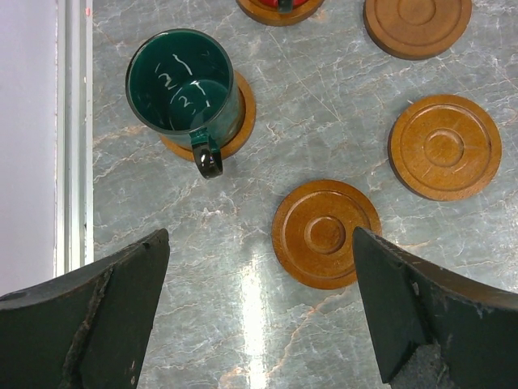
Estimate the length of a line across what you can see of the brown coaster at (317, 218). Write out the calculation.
Physical size: about 10.8 cm
Opposite edges: (297, 280), (348, 185)
Size in pixels = sqrt((348 - 297)^2 + (280 - 185)^2) = 108 px
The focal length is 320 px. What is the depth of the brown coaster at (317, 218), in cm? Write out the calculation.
Depth = focal length * physical size / size in pixels = 320 * 10.8 / 108 = 32.0 cm
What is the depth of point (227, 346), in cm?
32.4
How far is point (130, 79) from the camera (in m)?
0.257
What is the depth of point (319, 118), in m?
0.339
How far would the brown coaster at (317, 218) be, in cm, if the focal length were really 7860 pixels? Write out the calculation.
Depth = focal length * physical size / size in pixels = 7860 * 10.8 / 108 = 786.0 cm
